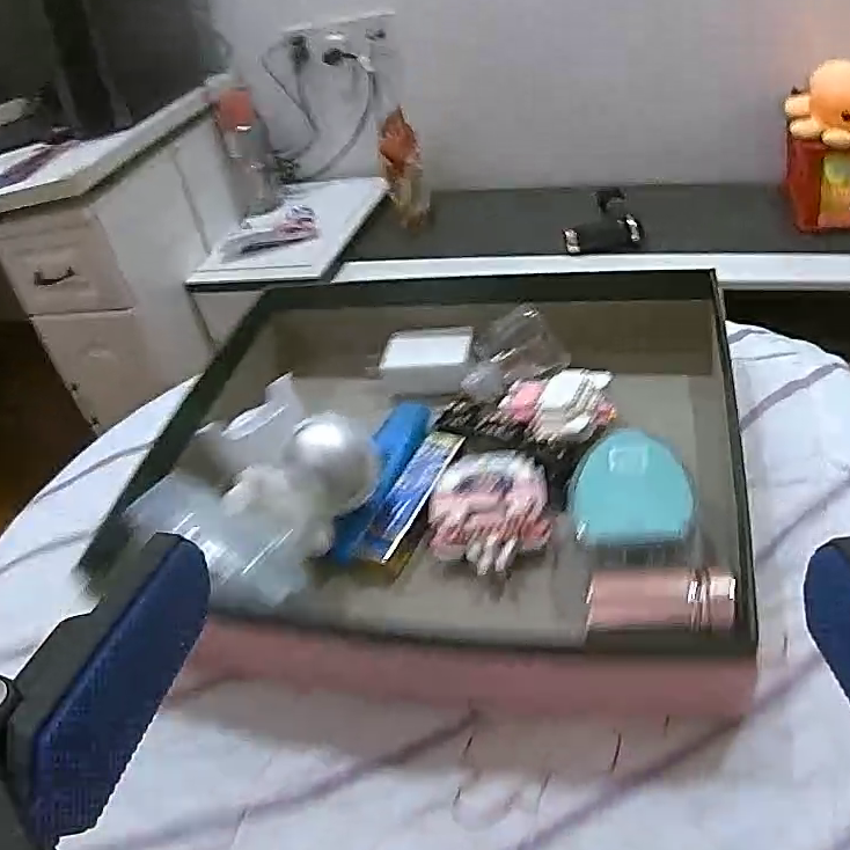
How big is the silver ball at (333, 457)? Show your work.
True size ≈ 4.5 cm
Edge pixels: (300, 425), (371, 494)
Size in the image = sqrt((371 - 300)^2 + (494 - 425)^2) = 99 px
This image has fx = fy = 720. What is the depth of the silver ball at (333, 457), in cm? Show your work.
Distance from the camera = focal length * true size / size in the image = 720 * 4.5 / 99 = 32.7 cm
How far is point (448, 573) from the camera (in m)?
0.308
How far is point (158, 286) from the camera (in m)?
1.170
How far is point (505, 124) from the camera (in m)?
1.353
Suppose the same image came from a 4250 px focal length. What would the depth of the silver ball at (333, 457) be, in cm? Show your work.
Distance from the camera = focal length * true size / size in the image = 4250 * 4.5 / 99 = 193.2 cm
